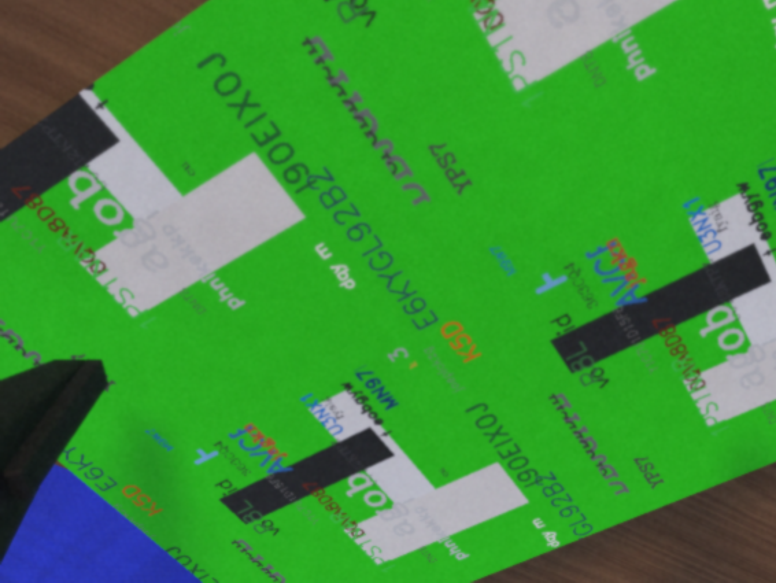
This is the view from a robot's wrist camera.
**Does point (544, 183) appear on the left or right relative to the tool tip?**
Right.

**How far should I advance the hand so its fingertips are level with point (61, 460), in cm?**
~1.3 centimeters.

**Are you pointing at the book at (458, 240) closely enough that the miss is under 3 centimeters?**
Yes.

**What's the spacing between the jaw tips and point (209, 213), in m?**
~0.044 meters.

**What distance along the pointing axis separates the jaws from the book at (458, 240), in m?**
~0.014 meters.

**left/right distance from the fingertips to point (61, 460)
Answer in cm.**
Left by 7.2 centimeters.

